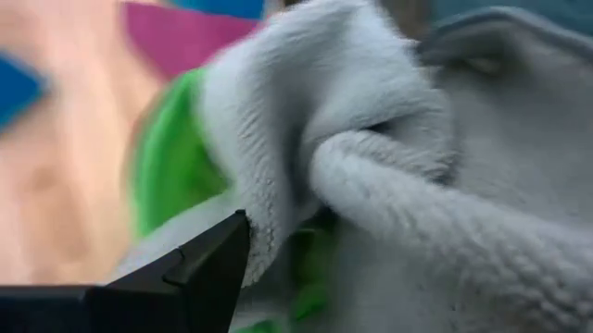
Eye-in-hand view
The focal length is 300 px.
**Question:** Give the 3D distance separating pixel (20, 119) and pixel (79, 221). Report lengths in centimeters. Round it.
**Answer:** around 9 centimeters

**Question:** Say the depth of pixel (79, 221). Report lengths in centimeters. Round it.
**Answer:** around 24 centimeters

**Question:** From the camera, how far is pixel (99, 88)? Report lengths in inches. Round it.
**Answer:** around 10 inches

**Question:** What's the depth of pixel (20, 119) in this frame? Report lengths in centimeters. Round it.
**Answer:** around 24 centimeters

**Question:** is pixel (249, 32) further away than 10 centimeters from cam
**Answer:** yes

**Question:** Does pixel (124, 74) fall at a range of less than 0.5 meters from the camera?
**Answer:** yes

